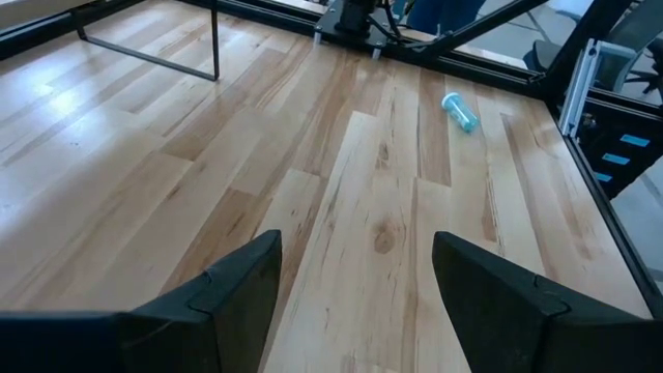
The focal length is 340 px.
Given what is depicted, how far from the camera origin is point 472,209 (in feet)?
1.17

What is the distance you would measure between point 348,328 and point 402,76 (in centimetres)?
44.3

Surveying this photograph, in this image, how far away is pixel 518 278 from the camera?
74mm

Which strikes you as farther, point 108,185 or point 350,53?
point 350,53

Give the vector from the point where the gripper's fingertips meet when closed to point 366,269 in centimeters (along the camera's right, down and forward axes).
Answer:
(1.7, 4.9, 17.3)

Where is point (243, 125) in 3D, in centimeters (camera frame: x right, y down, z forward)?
(-10.4, -7.3, 38.8)

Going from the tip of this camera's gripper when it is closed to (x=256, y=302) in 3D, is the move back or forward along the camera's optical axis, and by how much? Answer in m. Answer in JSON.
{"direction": "back", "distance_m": 0.032}

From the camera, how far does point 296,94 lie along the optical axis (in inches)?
18.00

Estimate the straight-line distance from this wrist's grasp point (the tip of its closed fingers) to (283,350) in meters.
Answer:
0.15

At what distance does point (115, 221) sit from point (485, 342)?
0.29 m

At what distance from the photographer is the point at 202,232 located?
0.28 metres

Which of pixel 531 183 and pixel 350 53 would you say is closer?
pixel 531 183

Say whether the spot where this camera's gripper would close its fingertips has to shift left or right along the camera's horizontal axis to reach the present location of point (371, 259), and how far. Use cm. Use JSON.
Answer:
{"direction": "right", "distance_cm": 2.2}

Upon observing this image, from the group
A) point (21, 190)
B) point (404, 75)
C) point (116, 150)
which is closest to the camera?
point (21, 190)

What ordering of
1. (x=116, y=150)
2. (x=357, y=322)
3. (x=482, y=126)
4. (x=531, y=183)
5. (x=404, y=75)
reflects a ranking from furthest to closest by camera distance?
(x=404, y=75)
(x=482, y=126)
(x=531, y=183)
(x=116, y=150)
(x=357, y=322)

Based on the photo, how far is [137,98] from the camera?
387 millimetres

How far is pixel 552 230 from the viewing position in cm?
35.8

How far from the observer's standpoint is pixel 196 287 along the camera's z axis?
0.219 ft

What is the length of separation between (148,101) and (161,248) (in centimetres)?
21.2

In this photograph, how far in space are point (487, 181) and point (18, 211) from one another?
0.45m

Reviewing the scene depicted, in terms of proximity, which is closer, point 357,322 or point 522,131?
point 357,322

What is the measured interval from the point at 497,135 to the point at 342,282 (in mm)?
347

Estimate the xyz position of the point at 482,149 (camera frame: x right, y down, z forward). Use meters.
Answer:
(0.197, -0.053, 0.444)

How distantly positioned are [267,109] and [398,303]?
280mm

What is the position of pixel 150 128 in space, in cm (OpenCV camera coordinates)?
(-19.5, -6.4, 35.6)

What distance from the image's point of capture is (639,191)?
2.02 meters

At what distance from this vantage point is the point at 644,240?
1708 millimetres
